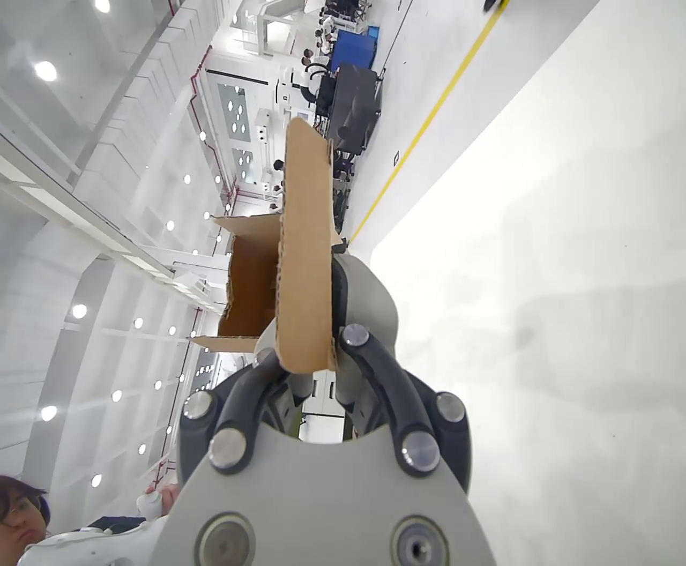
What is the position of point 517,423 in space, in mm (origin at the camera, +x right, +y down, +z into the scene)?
(193, 157, 253)

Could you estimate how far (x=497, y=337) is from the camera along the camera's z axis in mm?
298

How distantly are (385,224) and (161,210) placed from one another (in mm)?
4454

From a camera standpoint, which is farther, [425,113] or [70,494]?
[70,494]

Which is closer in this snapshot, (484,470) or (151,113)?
(484,470)

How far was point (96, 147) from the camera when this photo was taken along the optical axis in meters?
3.248

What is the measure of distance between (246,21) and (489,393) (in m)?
8.095

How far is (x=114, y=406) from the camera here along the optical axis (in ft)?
13.094

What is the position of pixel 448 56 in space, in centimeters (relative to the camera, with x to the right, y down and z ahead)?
(72.3, -137.2, 151.5)

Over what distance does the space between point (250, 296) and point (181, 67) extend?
20.254 ft

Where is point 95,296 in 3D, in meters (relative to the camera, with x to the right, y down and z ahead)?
(-3.560, 0.336, 3.647)

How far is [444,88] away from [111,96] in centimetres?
475.3

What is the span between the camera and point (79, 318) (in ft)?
11.423

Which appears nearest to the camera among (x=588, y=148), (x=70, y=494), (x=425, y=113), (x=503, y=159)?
(x=588, y=148)

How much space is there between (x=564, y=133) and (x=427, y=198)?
274mm

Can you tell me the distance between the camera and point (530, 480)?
0.746 ft

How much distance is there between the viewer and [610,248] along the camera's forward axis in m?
0.192

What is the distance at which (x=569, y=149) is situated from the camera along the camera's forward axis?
9.20 inches

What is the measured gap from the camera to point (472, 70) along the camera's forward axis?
1267 millimetres

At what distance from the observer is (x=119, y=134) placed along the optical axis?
3.399m

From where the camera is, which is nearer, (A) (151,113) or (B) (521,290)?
(B) (521,290)

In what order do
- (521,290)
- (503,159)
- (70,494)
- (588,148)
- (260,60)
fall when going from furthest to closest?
(260,60) → (70,494) → (503,159) → (521,290) → (588,148)

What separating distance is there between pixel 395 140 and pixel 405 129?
0.233m
